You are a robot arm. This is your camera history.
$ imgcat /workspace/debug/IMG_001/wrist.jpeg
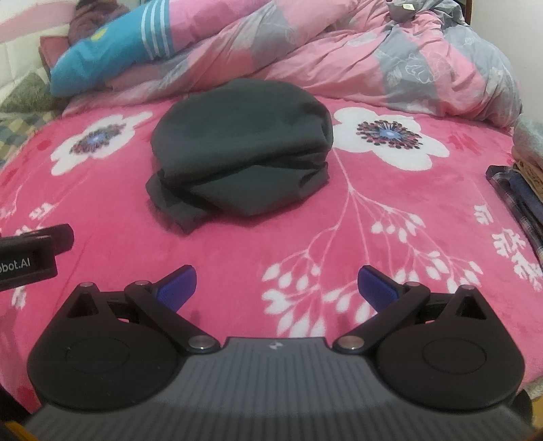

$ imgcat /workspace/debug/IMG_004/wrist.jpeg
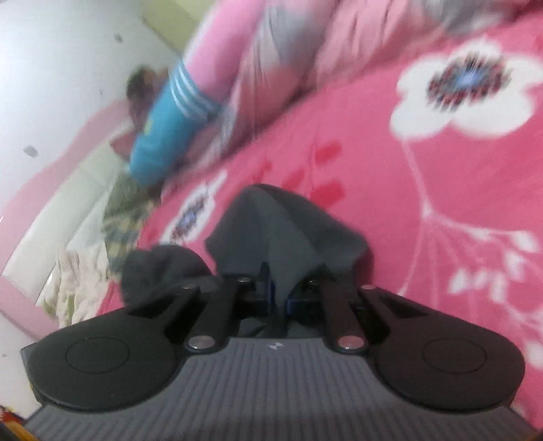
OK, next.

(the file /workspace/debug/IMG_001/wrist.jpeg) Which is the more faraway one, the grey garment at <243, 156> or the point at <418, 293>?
the grey garment at <243, 156>
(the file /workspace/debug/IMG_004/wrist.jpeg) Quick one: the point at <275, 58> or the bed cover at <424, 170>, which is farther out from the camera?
the point at <275, 58>
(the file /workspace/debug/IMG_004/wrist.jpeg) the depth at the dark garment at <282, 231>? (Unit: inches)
roughly 5.9 inches
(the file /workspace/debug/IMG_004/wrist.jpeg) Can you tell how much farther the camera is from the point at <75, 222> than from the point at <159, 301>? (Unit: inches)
roughly 29.3 inches
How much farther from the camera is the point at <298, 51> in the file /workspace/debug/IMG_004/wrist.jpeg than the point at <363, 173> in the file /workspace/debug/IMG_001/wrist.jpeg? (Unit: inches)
5.7 inches
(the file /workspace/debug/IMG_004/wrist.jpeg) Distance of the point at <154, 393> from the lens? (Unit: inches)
roughly 1.4 inches
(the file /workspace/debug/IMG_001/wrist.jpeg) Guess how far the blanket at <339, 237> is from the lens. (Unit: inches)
roughly 9.2 inches
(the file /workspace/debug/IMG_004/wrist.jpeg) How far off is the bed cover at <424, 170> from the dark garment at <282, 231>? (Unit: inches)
roughly 5.6 inches
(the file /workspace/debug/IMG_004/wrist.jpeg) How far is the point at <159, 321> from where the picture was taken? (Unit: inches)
roughly 2.4 inches
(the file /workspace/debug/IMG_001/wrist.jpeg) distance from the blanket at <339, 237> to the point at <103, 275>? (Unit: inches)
roughly 8.9 inches
